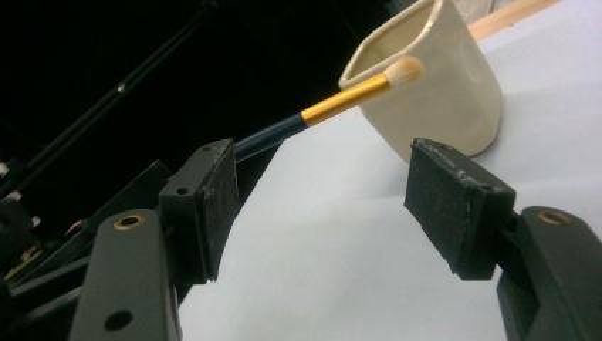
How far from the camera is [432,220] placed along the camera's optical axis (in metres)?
0.09

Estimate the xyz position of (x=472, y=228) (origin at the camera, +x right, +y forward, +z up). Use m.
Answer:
(0.043, 0.076, -0.014)

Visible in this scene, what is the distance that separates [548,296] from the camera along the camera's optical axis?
2.11 inches

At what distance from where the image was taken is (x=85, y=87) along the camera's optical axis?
968 mm

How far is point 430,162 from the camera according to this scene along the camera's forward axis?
9.1 centimetres

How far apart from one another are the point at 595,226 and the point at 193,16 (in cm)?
124.4

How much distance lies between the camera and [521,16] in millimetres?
354

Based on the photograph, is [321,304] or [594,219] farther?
[321,304]

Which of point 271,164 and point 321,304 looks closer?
point 321,304

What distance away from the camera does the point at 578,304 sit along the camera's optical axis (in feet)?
0.16

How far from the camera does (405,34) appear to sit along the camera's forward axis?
0.863 feet

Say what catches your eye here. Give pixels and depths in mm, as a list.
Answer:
- cream cup (432,85): 205 mm

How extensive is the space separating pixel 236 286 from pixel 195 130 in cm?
86.1

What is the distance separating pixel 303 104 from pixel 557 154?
117.4 centimetres

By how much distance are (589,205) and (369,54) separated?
0.19m

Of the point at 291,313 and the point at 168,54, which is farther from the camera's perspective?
the point at 168,54

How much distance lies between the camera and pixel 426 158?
0.307 ft

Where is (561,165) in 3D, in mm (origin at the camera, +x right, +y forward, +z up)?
(163, 192, 3)
